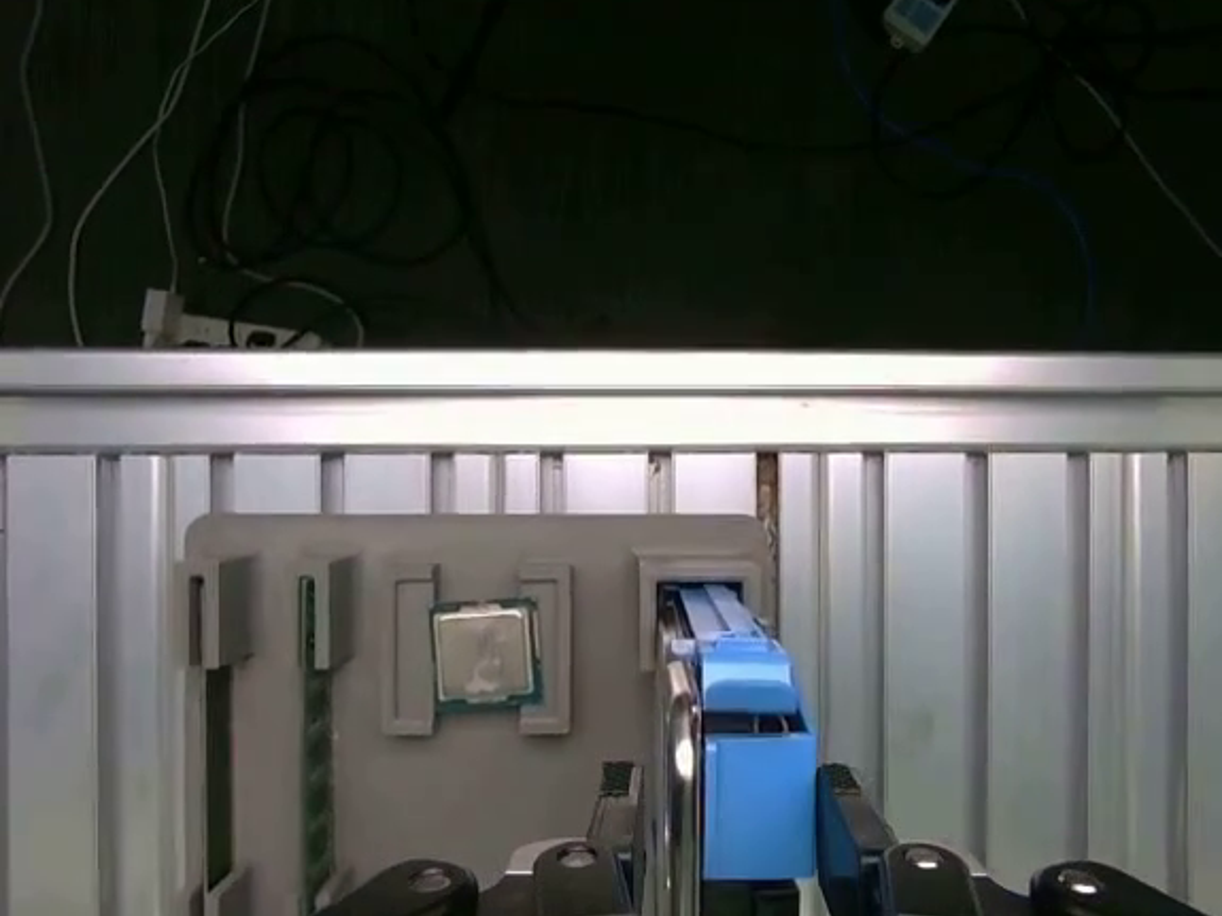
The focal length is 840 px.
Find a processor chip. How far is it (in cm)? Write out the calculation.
Pixel: (485, 653)
Opposite edges: (483, 601), (488, 703)
Apparent size = √((488 - 483)² + (703 - 601)²) = 102 px
Physical size ≈ 3.5 cm
Distance from the camera = focal length × physical size / apparent size = 840 × 3.5 / 102 = 28.8 cm
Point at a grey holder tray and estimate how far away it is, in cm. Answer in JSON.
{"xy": [277, 555], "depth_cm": 29.3}
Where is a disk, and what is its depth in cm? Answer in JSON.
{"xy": [755, 747], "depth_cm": 15.3}
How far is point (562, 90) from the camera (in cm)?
113.1
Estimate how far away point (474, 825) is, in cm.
29.8
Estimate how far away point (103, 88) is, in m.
1.12
